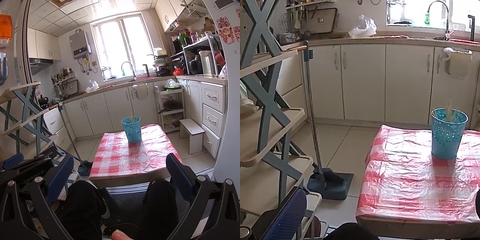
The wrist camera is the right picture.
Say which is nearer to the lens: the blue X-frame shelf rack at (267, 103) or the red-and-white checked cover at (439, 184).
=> The blue X-frame shelf rack.
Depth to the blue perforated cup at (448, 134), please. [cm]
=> Roughly 69.9 centimeters.
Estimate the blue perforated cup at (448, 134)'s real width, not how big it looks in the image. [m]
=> Roughly 0.115 meters.
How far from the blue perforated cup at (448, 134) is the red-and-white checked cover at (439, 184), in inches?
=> Roughly 6.9 inches.
